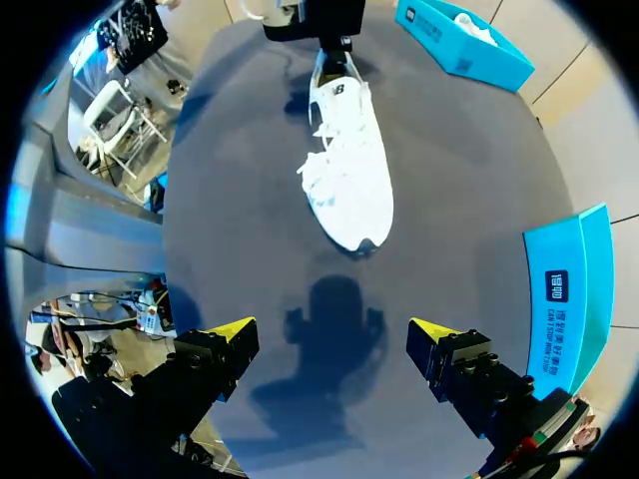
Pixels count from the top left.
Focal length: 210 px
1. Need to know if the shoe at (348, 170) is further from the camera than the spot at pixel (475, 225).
No
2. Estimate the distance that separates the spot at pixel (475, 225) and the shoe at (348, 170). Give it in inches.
Approximately 8.8 in
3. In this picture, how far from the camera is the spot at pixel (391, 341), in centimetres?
Approximately 26.0 cm
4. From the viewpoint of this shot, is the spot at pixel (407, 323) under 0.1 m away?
No
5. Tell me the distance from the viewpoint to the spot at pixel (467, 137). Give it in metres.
Approximately 0.299 m
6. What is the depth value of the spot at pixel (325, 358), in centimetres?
Approximately 25.8 cm
